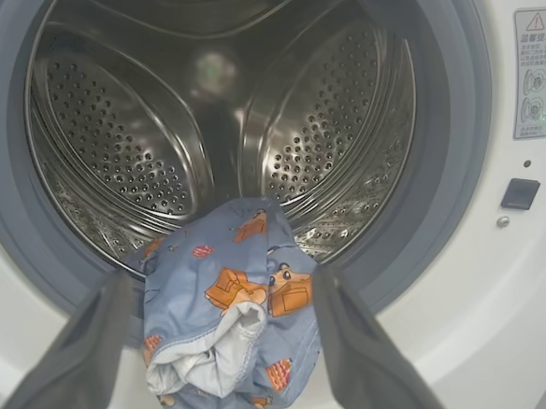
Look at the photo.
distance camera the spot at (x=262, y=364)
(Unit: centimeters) 30.9
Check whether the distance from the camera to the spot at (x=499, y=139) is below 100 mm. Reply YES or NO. NO
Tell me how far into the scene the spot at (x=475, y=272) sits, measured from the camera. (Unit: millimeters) 357
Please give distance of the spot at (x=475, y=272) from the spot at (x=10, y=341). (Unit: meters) 0.354
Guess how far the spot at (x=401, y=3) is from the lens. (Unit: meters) 0.268
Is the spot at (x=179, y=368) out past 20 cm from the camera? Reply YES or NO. YES
